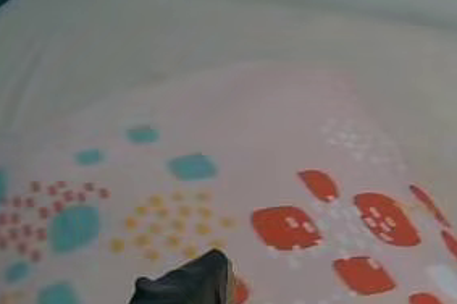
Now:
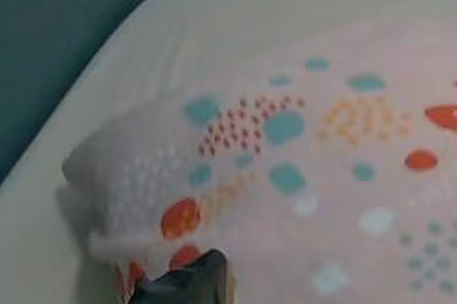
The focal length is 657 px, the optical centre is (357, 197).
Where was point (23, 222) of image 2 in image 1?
out of view
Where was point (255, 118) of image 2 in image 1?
[44, 211]
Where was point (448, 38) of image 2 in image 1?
[315, 100]
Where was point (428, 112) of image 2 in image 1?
[256, 217]
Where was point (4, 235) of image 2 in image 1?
out of view
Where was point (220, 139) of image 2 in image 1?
out of view
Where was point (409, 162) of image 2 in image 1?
hidden
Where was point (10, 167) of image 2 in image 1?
out of view
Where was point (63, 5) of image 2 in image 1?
out of view
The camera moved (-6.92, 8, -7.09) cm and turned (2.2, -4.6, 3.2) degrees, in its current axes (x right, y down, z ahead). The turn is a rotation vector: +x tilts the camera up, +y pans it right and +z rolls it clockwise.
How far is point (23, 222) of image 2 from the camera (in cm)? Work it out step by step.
Match in image 1: out of view, so can't triangulate
Depth by eye ≈ 56.3 cm
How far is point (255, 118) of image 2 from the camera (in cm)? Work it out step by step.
Match in image 1: (44, 211)
Lens distortion: small
Corrected for the turn = (44, 211) rotated by (-2.2, 4.6, -3.2) degrees = (108, 251)
Parallax in x = 108 − 255 = -147 px
Pixels from centre = 108 − 357 = -249 px
Depth = (focal length × move right − pixels from centre × move ahead) ÷ parallax = (657 × (-6.92) − (-249) × (-7.09)) ÷ (-147) = (-4546.44 − 1765.41) ÷ (-147) = -6311.85 ÷ (-147) = 42.9 cm
